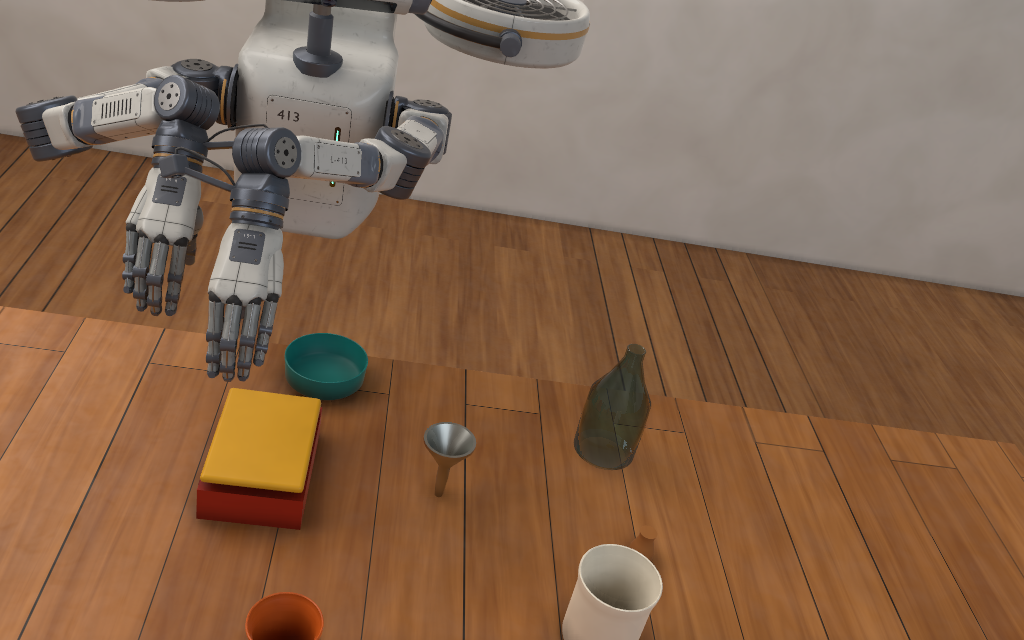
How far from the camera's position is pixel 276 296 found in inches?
41.66

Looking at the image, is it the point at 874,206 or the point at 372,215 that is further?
the point at 874,206

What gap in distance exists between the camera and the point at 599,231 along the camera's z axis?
13.147ft

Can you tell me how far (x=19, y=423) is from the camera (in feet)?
4.489

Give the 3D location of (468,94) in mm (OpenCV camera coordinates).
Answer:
(-169, -874, 3667)

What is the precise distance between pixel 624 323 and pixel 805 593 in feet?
6.829

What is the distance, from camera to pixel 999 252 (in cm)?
415.9

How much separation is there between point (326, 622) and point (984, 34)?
3483 millimetres

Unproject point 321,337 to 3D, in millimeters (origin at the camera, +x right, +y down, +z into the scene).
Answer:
(-326, 30, 1617)

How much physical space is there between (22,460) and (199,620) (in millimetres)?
376

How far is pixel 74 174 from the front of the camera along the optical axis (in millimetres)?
3544

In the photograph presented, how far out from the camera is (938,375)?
357.6cm

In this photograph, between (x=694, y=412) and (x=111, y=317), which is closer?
(x=694, y=412)

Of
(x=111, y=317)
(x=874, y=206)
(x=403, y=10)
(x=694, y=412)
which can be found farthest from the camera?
(x=874, y=206)

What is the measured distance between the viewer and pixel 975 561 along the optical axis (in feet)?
5.019

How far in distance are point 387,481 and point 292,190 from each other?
52.2cm

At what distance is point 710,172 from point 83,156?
2.488 meters

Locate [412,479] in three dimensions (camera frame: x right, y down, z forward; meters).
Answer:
(-0.151, 0.241, 1.432)

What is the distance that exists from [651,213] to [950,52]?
50.84 inches

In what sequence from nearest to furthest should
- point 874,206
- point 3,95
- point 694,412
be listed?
point 694,412
point 3,95
point 874,206

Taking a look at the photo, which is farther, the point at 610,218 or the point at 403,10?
the point at 610,218

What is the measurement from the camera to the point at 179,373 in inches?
60.07

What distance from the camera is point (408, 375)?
5.376 ft
